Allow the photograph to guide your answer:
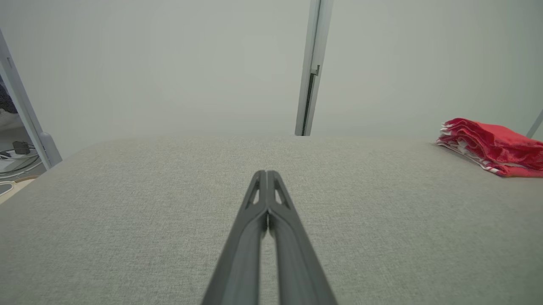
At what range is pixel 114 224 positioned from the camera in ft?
0.77

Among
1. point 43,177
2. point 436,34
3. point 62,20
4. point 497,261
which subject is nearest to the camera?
point 497,261

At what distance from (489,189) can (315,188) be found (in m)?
0.30

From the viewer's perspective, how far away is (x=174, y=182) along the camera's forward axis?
30.5cm

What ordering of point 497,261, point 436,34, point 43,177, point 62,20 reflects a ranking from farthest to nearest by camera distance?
1. point 436,34
2. point 62,20
3. point 43,177
4. point 497,261

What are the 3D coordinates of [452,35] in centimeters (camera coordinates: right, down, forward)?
(63.8, -44.8, 69.8)

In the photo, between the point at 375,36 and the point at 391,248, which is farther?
the point at 375,36

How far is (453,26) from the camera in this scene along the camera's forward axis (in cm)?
68.3

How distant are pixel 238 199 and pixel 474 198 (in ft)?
1.17

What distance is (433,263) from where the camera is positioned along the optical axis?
0.700 feet

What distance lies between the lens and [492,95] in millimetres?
818

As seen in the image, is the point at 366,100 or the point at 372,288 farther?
the point at 366,100

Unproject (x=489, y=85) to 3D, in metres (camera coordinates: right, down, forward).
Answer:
(0.880, -0.312, 0.794)

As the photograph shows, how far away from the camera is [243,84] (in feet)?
2.42

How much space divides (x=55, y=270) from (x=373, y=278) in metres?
0.31

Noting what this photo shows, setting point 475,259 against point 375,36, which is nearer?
point 475,259

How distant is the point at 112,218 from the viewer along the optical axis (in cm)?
24.1

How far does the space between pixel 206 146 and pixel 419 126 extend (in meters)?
0.89

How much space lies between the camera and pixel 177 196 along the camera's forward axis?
0.28m

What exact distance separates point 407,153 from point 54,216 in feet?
1.96

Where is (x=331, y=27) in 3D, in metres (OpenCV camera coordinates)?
(0.191, -0.438, 0.664)

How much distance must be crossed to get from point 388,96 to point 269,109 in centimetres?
46.0

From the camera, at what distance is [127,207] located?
0.846 ft
